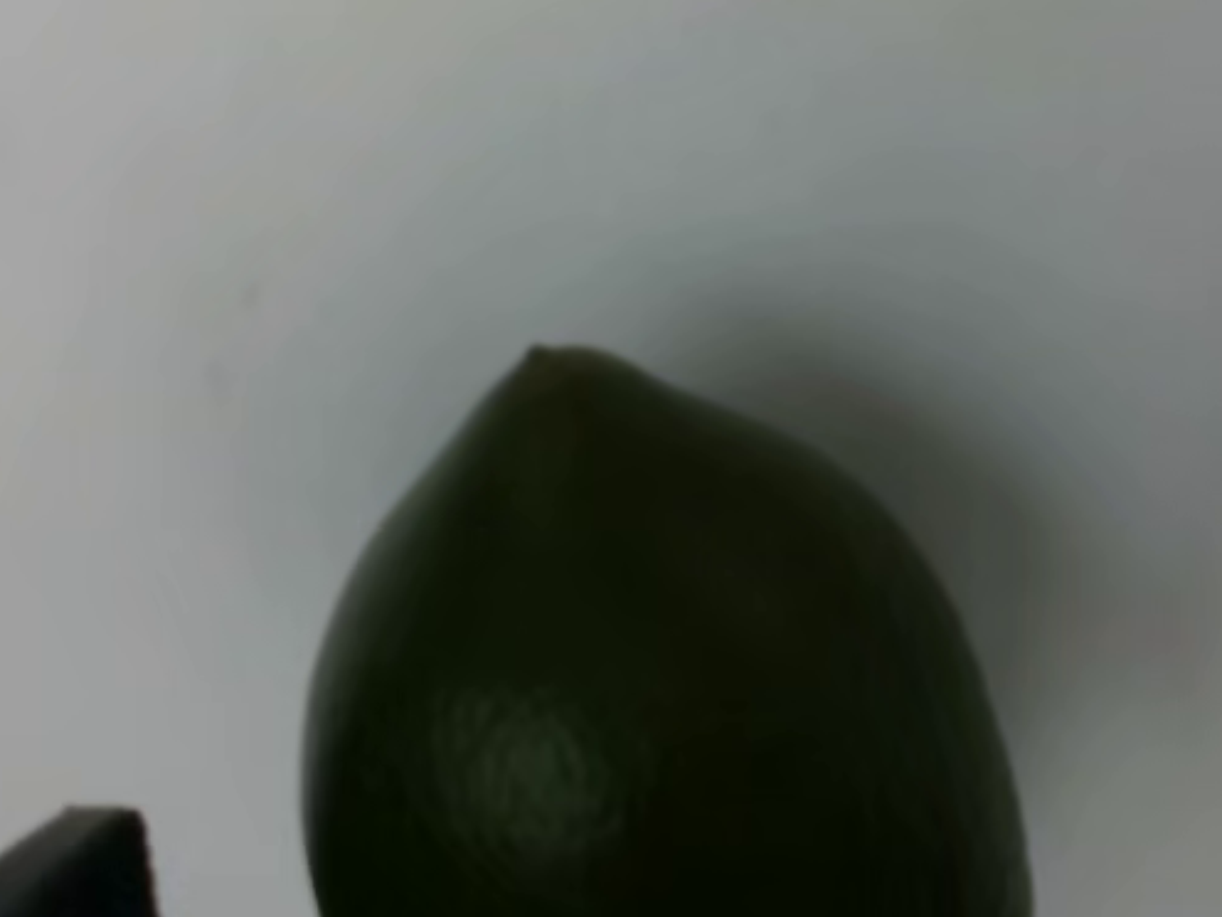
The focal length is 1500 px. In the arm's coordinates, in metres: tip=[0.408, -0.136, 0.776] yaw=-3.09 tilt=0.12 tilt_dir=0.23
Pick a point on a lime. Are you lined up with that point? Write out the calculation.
Lime: pixel (673, 740)
Spot straight below the gripper: (708, 866)
Offset right in the picture ≈ -0.003 m
Offset up in the picture ≈ 0.019 m
Picture right, in the arm's axes = (cos(yaw), sin(yaw)) = (cos(-3.09), sin(-3.09)) = (-0.999, -0.052)
Picture up, in the arm's axes = (-sin(yaw), cos(yaw)) = (0.052, -0.999)
Move = offset right × picture right + offset up × picture up = -0.003 × (-0.999, -0.052) + 0.019 × (0.052, -0.999) = (0.004, -0.019) m
New position = tip + move = (0.408, -0.136) + (0.004, -0.019) = (0.412, -0.155) m
Length of the move = √(0.004² + (-0.019)²) = 0.019 m
Lined up (within 0.02 m)? 0.019 < 0.02, so yes
